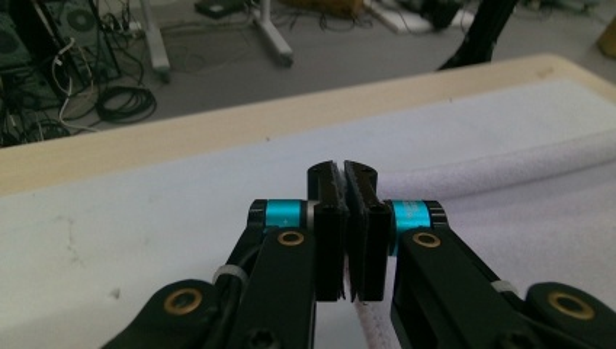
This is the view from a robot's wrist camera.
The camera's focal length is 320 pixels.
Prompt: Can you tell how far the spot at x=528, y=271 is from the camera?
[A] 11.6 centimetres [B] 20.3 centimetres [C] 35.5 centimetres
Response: B

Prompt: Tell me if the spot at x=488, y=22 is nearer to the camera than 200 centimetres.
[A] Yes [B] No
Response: A

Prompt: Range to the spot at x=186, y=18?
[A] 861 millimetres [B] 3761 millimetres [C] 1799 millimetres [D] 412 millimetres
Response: C

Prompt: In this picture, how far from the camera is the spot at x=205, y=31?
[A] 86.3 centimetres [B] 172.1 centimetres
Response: B

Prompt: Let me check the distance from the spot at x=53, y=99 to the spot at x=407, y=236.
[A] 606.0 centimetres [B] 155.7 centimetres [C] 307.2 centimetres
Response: B

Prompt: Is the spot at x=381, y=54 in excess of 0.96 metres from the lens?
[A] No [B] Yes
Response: B

